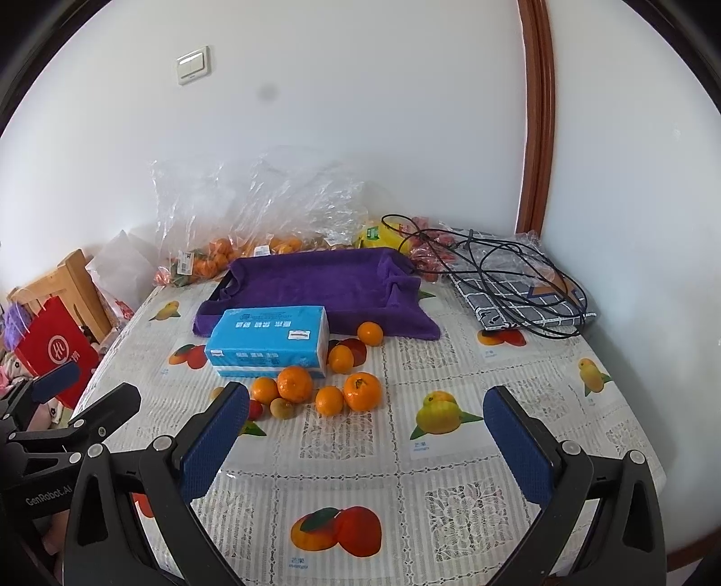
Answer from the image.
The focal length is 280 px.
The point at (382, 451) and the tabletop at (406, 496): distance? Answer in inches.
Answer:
2.1in.
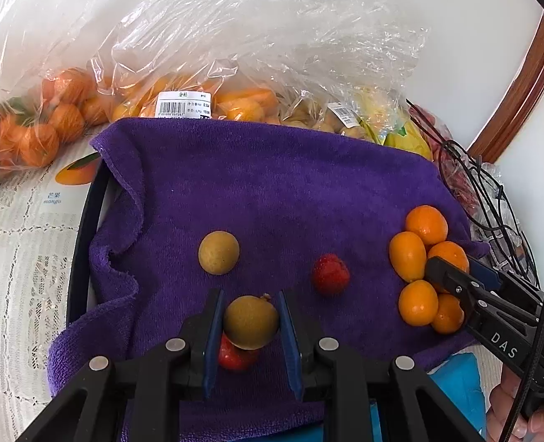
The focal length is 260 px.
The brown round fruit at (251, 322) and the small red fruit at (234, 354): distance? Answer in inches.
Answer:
1.0in.
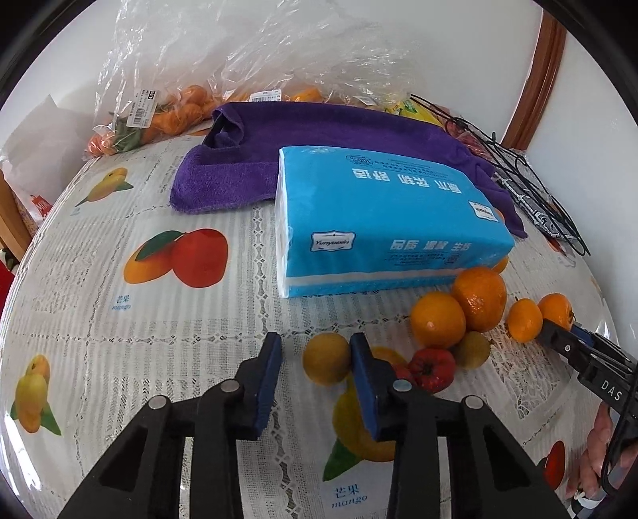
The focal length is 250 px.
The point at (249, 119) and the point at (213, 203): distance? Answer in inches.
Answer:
7.6in.
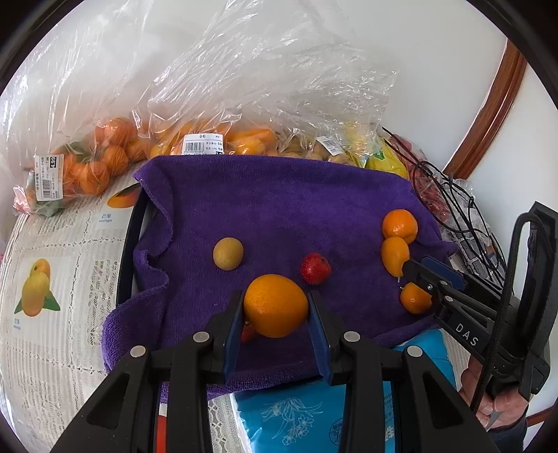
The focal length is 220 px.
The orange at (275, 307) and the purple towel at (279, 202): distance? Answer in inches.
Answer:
5.9in.
